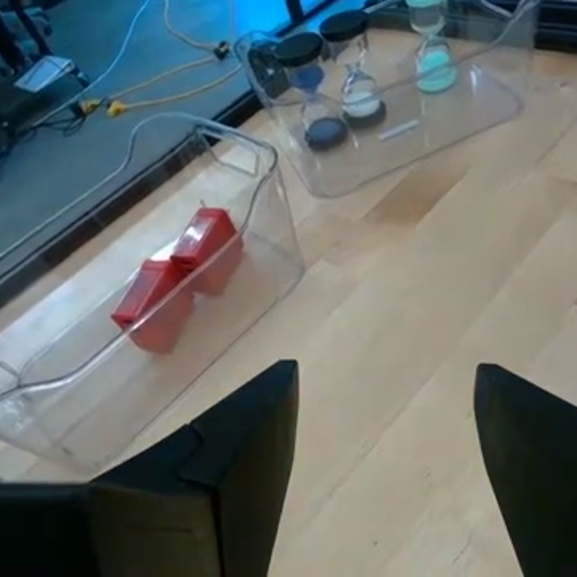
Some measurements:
1. The gripper tips — how far from the blue-sand hourglass at 297,50? Use m. Digits only.
0.434
